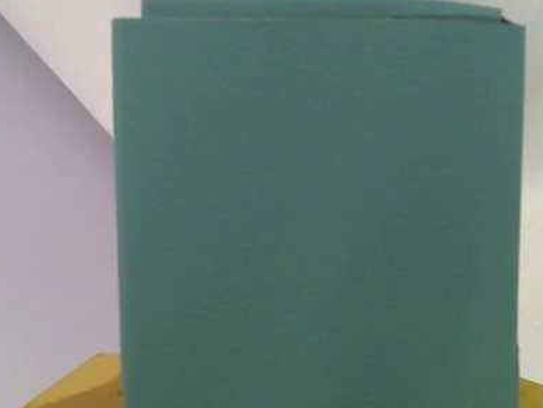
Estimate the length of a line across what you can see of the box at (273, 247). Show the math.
Physical size ~ 4.1 cm
Opposite edges: (119, 247), (518, 247)
Size in the image = 518 - 119 = 399 px
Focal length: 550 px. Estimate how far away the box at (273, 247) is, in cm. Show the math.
Depth = focal length * physical size / size in the image = 550 * 4.1 / 399 = 5.7 cm
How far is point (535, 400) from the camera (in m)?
0.075
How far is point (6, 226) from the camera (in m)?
0.652
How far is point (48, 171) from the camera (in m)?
0.682
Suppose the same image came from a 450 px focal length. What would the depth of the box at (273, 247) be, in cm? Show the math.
Depth = focal length * physical size / size in the image = 450 * 4.1 / 399 = 4.6 cm
